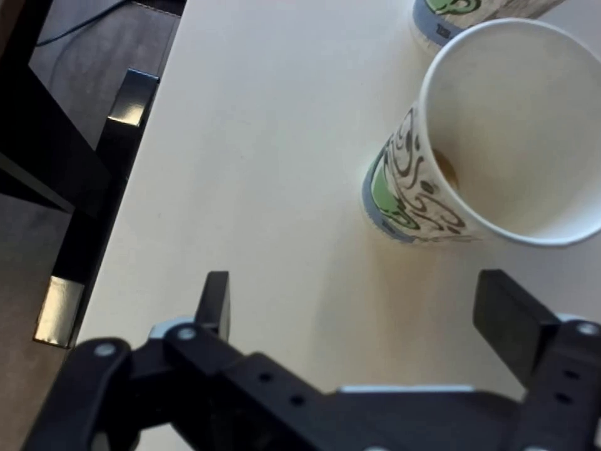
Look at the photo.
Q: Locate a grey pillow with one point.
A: not found
Q: distance camera the spot at pixel column 249, row 339
Report lengths in inches.
A: 10.1 in
Q: Quick one: depth of the spot at pixel column 540, row 76, in inches?
A: 8.0 in
